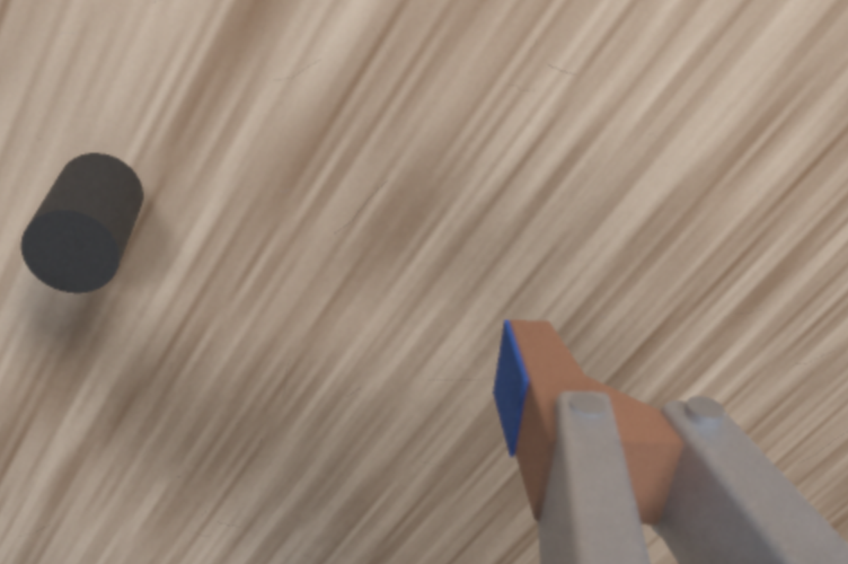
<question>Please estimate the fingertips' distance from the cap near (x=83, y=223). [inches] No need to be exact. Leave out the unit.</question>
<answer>2</answer>
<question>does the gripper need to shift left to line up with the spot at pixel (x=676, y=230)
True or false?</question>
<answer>false</answer>
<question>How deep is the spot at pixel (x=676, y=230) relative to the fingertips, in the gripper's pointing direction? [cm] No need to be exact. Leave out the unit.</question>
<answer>8</answer>
